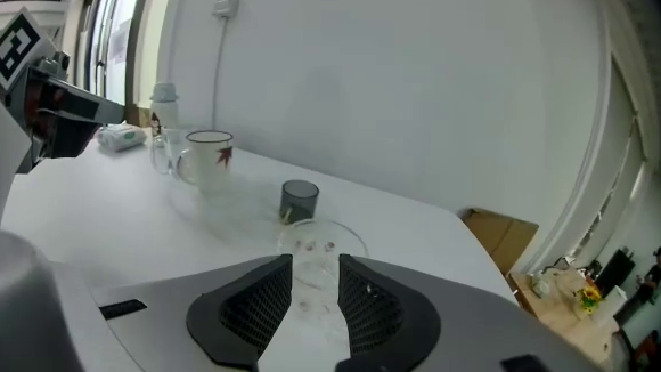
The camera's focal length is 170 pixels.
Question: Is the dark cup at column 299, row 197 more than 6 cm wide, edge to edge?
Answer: no

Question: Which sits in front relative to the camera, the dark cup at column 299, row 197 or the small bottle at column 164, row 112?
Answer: the dark cup

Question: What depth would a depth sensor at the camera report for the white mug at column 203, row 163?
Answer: 24.3 cm

